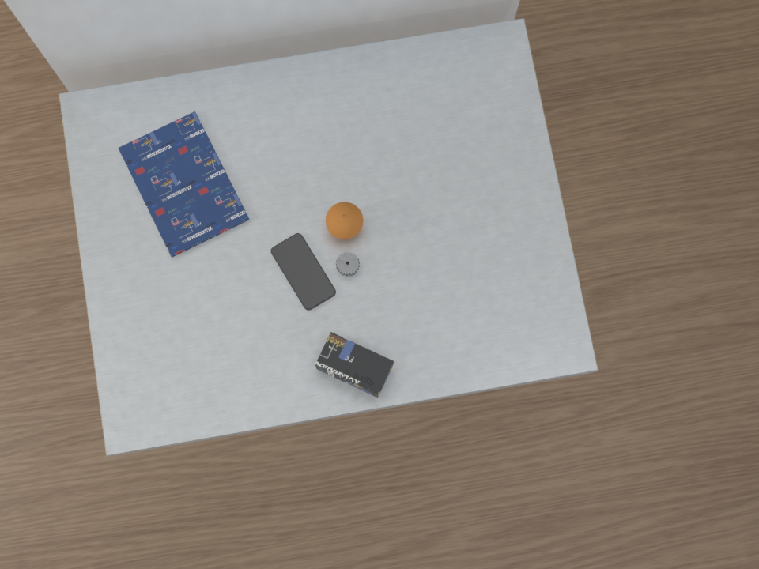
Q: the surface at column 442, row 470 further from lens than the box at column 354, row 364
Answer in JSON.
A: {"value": true}
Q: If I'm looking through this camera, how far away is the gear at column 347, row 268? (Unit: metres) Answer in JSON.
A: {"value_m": 2.31}
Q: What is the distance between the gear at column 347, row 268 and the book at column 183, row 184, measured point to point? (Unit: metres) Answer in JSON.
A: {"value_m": 0.37}
